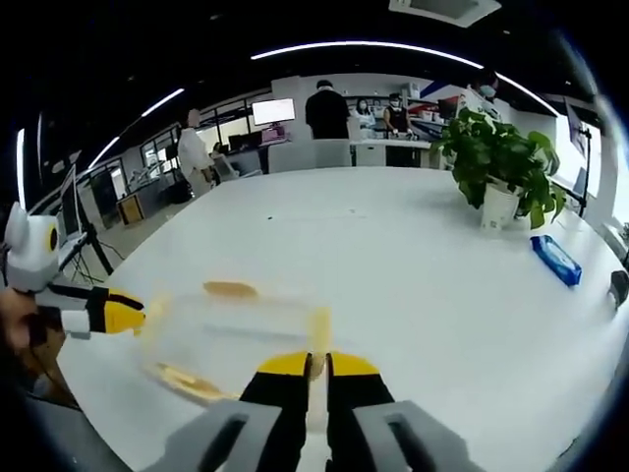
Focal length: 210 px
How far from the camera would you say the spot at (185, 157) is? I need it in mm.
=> approximately 1491 mm
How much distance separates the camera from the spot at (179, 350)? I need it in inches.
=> approximately 8.1 in
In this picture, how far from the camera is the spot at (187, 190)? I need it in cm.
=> approximately 350.7 cm
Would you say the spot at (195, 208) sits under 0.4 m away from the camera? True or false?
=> false
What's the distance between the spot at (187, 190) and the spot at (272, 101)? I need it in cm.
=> approximately 259.3 cm
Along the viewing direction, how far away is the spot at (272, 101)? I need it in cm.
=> approximately 211.9 cm
